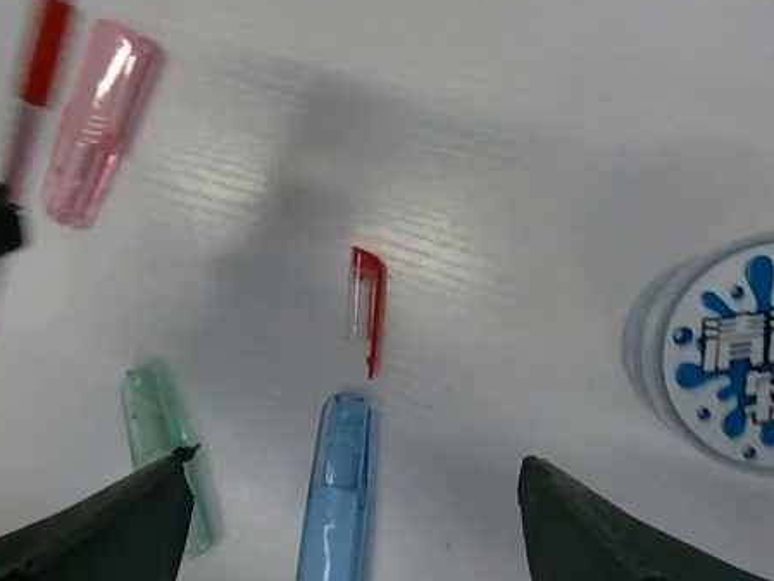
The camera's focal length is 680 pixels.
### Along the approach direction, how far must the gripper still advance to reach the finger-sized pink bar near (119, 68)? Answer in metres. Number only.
0.192

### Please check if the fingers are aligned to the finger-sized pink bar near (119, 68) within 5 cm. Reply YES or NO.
NO

